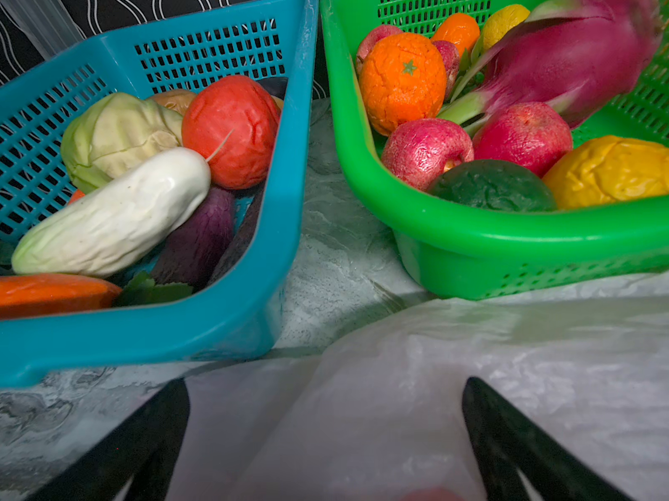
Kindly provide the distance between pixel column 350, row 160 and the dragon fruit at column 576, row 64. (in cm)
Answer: 19.7
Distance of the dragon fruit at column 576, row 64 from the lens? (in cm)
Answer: 19.0
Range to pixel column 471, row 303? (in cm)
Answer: 16.1
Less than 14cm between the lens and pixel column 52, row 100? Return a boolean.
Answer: False
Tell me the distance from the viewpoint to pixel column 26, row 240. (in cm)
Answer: 16.2
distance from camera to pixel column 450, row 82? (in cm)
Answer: 25.6
